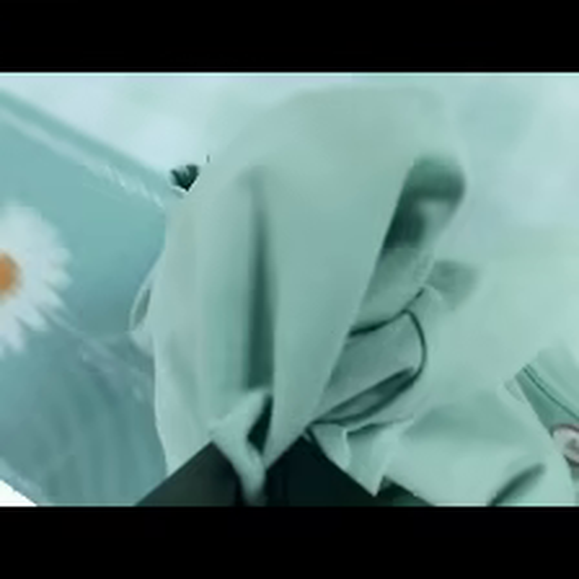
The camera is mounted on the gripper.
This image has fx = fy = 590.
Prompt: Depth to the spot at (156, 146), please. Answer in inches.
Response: About 17.0 inches from the camera.

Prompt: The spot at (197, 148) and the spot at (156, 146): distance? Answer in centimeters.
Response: I'd say 3.3 centimeters.

